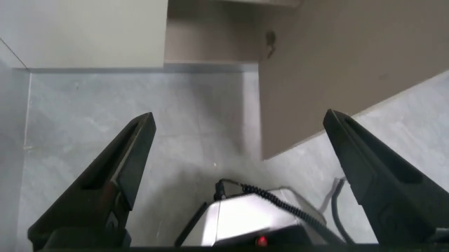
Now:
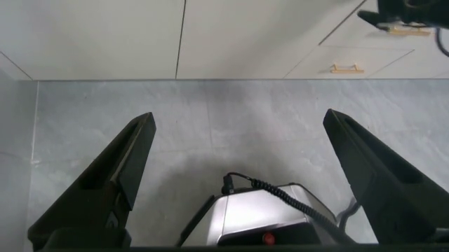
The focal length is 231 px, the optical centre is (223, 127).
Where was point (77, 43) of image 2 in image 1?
[72, 25]
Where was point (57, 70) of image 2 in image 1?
[52, 54]
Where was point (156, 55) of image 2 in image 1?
[145, 39]
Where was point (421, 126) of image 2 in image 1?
[394, 114]
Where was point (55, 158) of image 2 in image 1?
[47, 144]
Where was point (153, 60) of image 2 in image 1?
[143, 45]
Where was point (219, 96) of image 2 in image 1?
[206, 86]
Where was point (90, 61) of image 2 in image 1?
[84, 44]
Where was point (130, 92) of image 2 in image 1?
[121, 82]
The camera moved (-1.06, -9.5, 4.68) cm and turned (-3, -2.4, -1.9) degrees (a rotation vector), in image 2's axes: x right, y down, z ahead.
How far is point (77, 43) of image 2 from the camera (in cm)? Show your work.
Match in image 1: (72, 25)
Lens distortion: small
Corrected for the turn = (72, 25) rotated by (3, 2.4, 1.9) degrees = (86, 8)
Disparity in y = 8 - 43 = -35 px
Pixels from centre = 8 - 127 = -119 px
Depth = (focal length × move down - pixels from centre × move ahead) / disparity = (231 × (-9.5) - (-119) × 4.68) / (-35) = (-2194.5 - (-556.92)) / (-35) = -1637.58 / (-35) = 46.8 cm
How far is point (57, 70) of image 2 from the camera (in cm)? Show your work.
Match in image 1: (52, 54)
Lens distortion: small
Corrected for the turn = (52, 54) rotated by (3, 2.4, 1.9) degrees = (66, 37)
Disparity in y = 37 - 70 = -33 px
Pixels from centre = 37 - 127 = -90 px
Depth = (focal length × move down - pixels from centre × move ahead) / disparity = (231 × (-9.5) - (-90) × 4.68) / (-33) = (-2194.5 - (-421.2)) / (-33) = -1773.3 / (-33) = 53.7 cm
